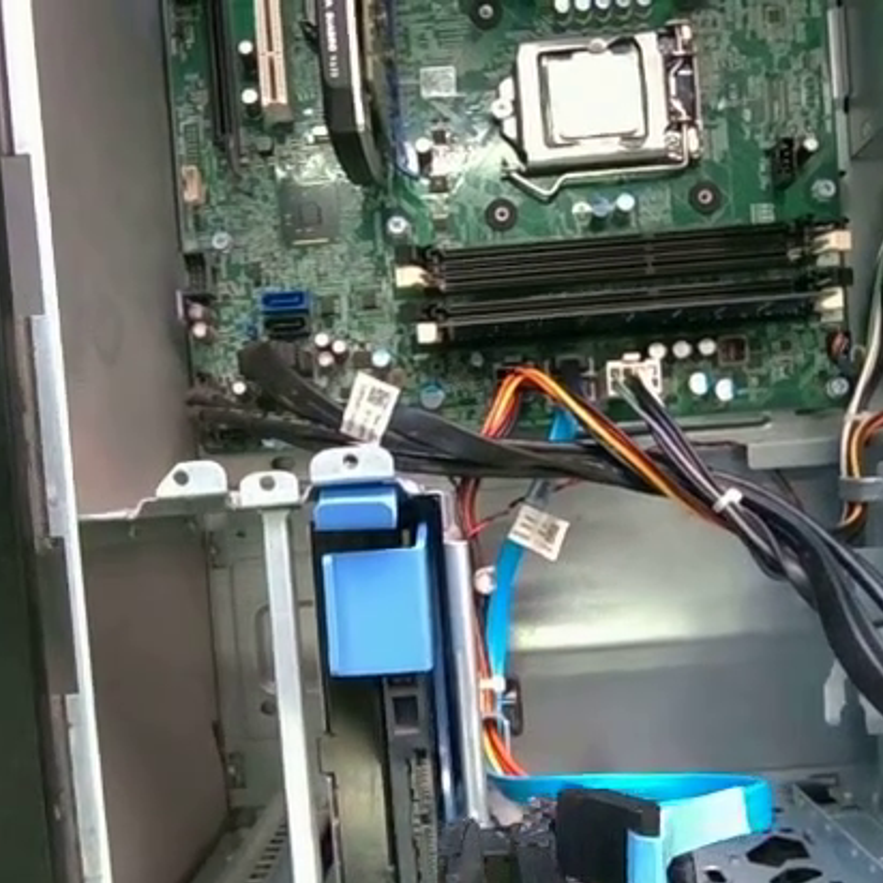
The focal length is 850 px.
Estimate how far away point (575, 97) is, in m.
0.31
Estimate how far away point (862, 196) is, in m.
0.32
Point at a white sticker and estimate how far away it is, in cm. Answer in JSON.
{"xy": [371, 401], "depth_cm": 24.5}
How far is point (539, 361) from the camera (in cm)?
31.1
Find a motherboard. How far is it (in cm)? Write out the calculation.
Pixel: (438, 193)
Edge pixels: (178, 212), (841, 212)
Size in the image = 841 − 178 = 663 px
Physical size ≈ 24.6 cm
Depth = focal length × physical size / size in the image = 850 × 24.6 / 663 = 31.5 cm
